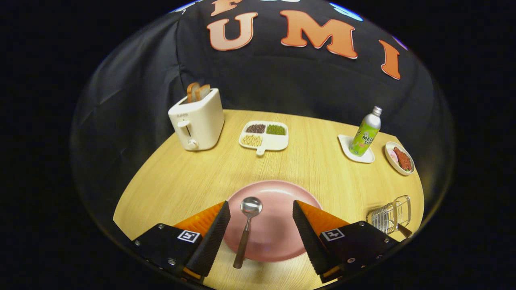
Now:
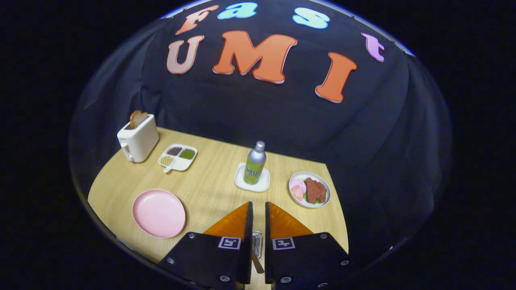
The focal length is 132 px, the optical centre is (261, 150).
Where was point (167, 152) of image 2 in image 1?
[247, 131]
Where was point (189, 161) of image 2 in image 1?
[285, 137]
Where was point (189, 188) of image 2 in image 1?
[301, 170]
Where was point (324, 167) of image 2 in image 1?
[396, 139]
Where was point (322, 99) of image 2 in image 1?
[388, 75]
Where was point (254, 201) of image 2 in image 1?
[370, 173]
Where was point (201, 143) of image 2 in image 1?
[283, 119]
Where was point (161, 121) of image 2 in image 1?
hidden
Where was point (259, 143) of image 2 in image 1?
[376, 109]
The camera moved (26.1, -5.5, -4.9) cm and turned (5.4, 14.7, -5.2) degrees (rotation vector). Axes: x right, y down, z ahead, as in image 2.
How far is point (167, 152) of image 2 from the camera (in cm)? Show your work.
Match in image 1: (247, 131)
Lens distortion: too large to triangulate
Depth ≈ 48.6 cm
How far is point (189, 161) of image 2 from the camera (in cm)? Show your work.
Match in image 1: (285, 137)
Lens distortion: too large to triangulate
Depth ≈ 48.0 cm
